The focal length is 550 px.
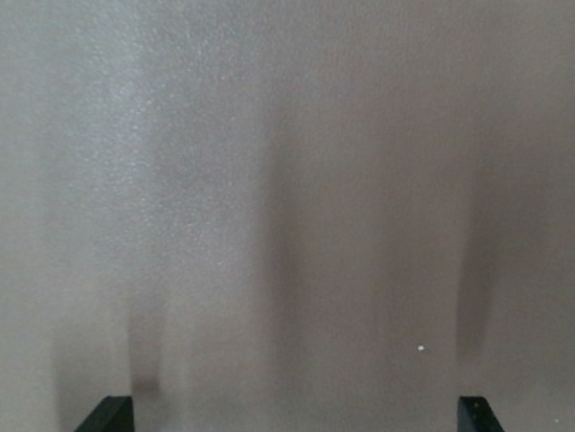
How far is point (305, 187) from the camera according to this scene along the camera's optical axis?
15.3cm

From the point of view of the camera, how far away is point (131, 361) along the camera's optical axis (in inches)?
6.31

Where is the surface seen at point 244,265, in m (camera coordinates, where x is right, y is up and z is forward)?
(-0.012, -0.014, 0.156)

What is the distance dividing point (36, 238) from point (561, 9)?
158 millimetres

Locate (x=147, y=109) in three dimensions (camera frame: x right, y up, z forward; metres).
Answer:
(-0.037, 0.029, 0.149)

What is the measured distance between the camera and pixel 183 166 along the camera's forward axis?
0.498ft

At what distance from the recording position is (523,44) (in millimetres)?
146

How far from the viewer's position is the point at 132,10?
0.145m

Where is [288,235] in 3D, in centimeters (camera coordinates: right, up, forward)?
(0.0, -0.5, 15.5)

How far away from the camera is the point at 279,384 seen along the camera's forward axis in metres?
0.161

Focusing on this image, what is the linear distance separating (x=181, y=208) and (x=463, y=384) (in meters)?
0.097

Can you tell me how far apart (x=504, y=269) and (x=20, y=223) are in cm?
13.6

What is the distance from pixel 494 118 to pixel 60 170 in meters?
0.120

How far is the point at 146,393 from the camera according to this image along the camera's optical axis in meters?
0.162

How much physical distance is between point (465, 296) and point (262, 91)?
0.270 ft

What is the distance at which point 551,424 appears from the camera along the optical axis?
6.43 inches

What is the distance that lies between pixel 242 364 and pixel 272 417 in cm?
1.8

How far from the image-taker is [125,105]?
0.149 metres
